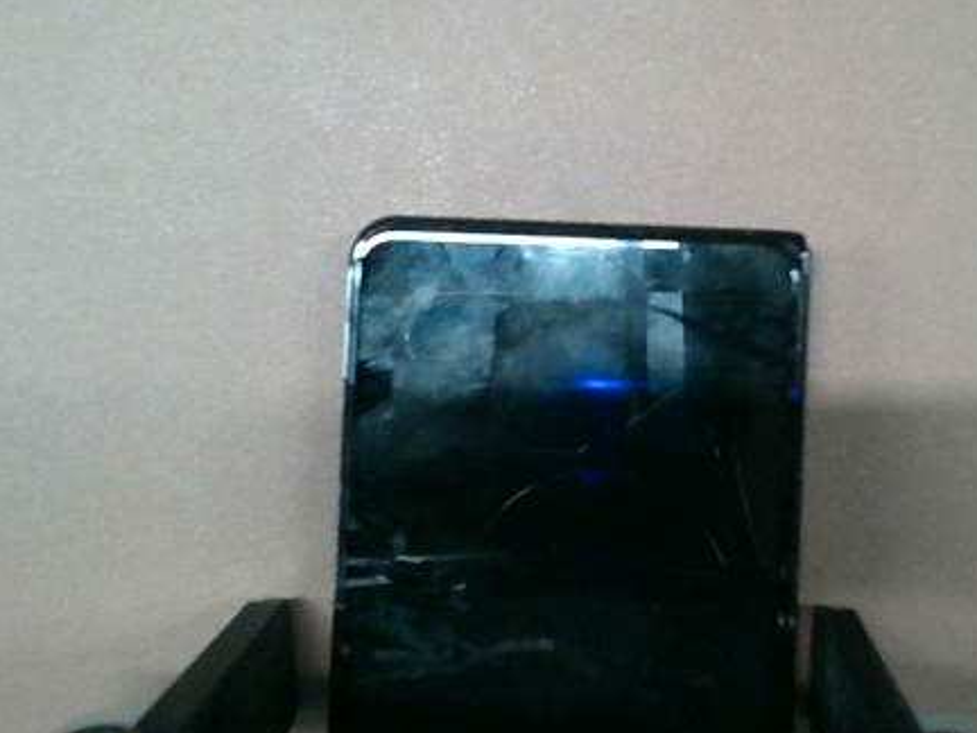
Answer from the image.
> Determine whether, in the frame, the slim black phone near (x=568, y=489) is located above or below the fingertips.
above
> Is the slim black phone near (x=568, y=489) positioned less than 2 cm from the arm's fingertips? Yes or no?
no
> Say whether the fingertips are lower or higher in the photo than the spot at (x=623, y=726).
higher
